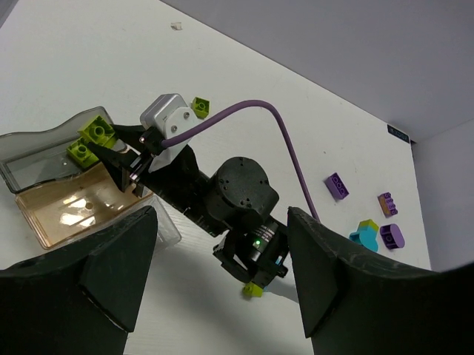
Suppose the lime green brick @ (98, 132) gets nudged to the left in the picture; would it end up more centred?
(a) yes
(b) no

b

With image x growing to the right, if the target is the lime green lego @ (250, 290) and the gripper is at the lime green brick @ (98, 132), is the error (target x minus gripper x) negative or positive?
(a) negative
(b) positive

b

